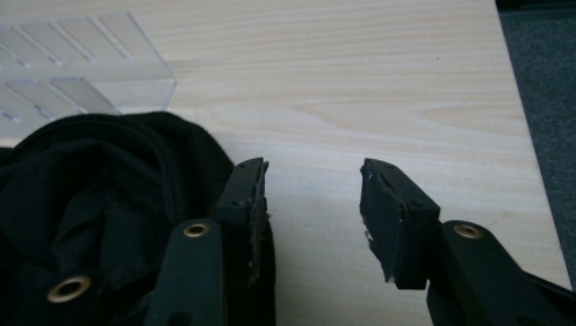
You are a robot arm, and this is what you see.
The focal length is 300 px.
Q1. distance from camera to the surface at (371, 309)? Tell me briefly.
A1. Roughly 144 mm.

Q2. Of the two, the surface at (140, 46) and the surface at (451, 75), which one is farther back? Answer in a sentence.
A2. It's the surface at (140, 46).

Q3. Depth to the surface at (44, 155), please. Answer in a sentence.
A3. Its depth is about 156 mm.

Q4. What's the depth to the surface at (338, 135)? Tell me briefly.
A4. Close to 197 mm.

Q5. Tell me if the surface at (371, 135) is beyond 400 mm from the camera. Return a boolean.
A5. false

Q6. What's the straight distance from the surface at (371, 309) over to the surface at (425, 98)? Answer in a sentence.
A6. I'd say 137 mm.

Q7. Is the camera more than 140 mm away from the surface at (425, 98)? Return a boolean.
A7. true

